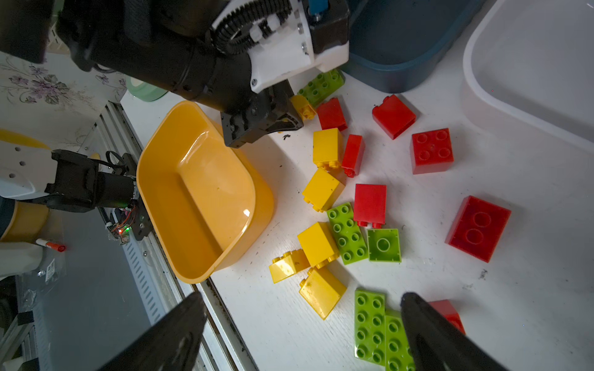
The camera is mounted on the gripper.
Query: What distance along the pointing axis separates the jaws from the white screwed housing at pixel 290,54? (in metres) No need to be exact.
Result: About 0.14 m, forward only.
